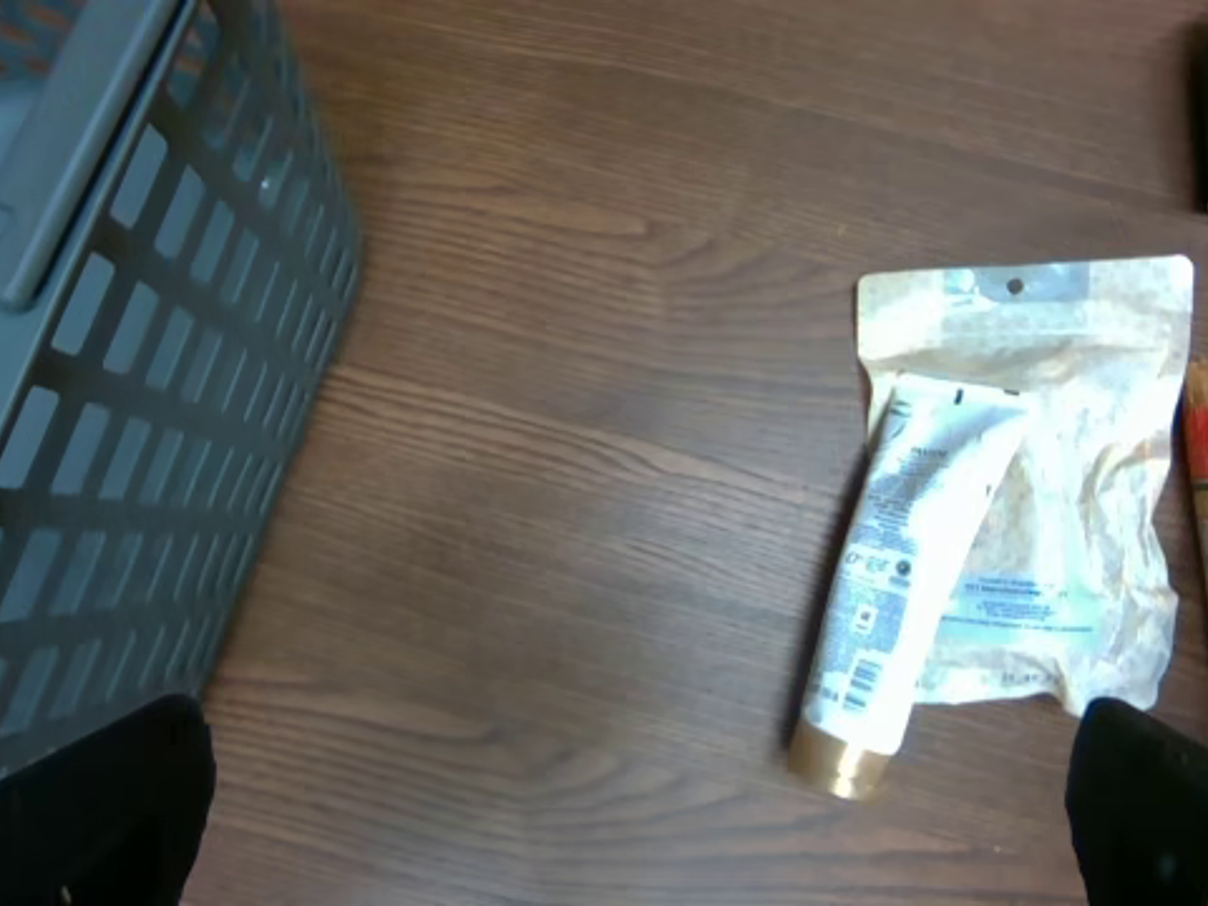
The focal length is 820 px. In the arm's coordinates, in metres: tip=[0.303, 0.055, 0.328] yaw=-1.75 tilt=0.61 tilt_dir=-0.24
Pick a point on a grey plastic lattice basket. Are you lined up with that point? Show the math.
Grey plastic lattice basket: at (91, 222)
Going straight down, the gripper lands at: (597, 619)
Gap right in the image ≈ -0.123 m
Gap up in the image ≈ 0.101 m
Image right, in the arm's axes = (cos(yaw), sin(yaw)) = (cos(-1.75), sin(-1.75)) = (-0.178, -0.984)
Image up, in the arm's axes = (-sin(yaw), cos(yaw)) = (0.984, -0.178)
Move = gap right × image right + gap up × image up = -0.123 × (-0.178, -0.984) + 0.101 × (0.984, -0.178) = (0.121, 0.103) m
Target = tip + move = (0.303, 0.055) + (0.121, 0.103) = (0.424, 0.158) m
Distance to move = √(0.121² + 0.103²) = 0.159 m
Lined up (within 0.02 m)? 0.159 ≥ 0.02, so no
